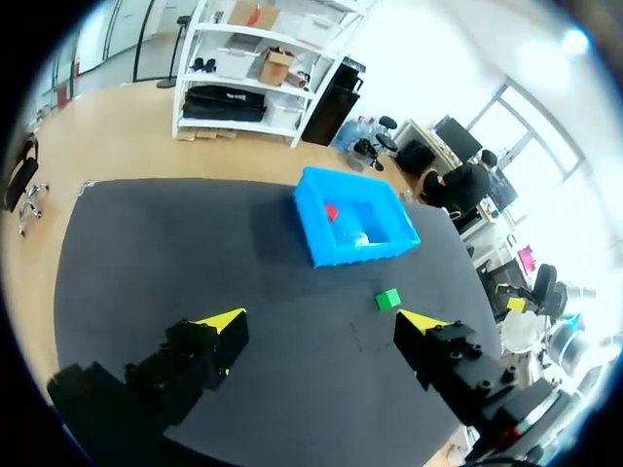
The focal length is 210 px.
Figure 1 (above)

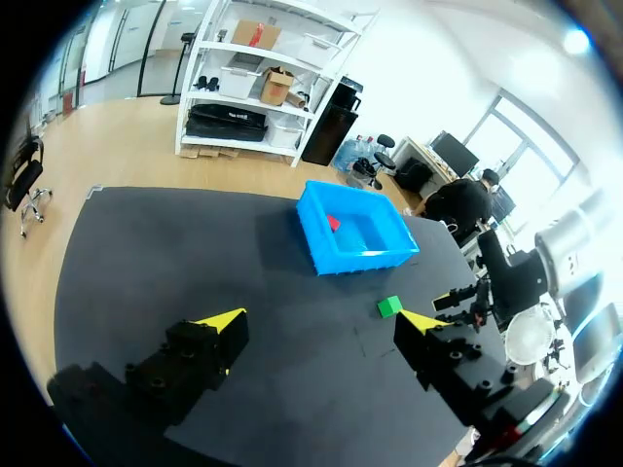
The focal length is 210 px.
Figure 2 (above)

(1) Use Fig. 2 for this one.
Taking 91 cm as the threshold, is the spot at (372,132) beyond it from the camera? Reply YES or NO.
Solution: YES.
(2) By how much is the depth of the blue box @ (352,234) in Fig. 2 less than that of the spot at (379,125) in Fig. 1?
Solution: 173 cm.
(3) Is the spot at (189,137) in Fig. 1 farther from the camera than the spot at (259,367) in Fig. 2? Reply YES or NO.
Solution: YES.
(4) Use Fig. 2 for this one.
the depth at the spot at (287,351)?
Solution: 24 cm.
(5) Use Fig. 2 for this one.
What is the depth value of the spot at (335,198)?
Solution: 43 cm.
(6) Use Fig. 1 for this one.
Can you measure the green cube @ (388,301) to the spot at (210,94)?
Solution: 179 cm.
